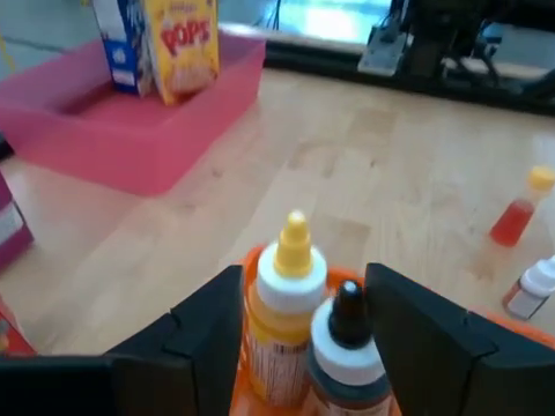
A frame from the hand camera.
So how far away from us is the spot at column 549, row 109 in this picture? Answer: Approximately 46.5 cm.
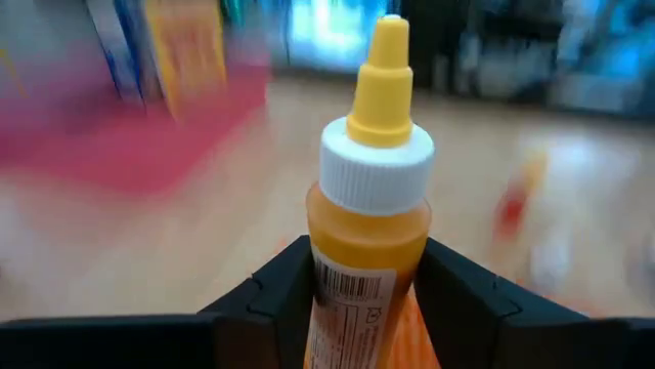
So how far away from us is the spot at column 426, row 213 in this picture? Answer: Approximately 8.5 cm.
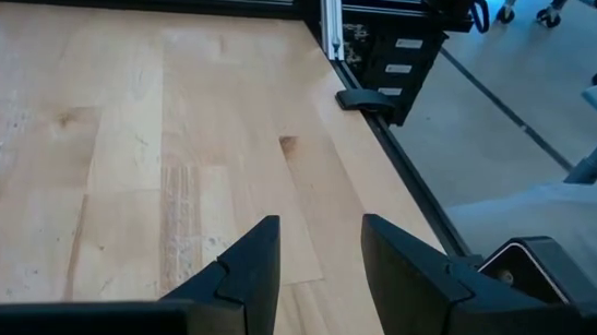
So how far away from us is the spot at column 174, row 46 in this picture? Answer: Approximately 37.8 cm.
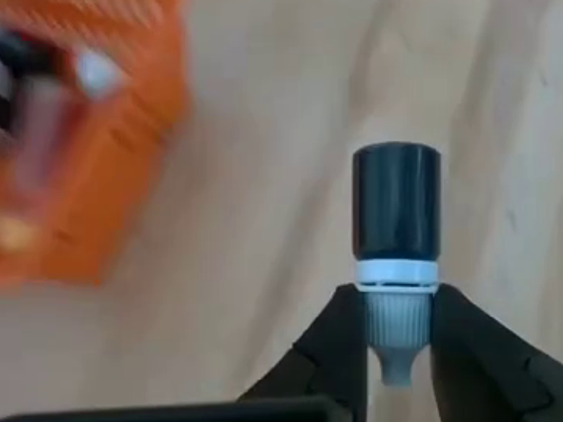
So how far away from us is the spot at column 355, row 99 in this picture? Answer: Approximately 20.7 cm.
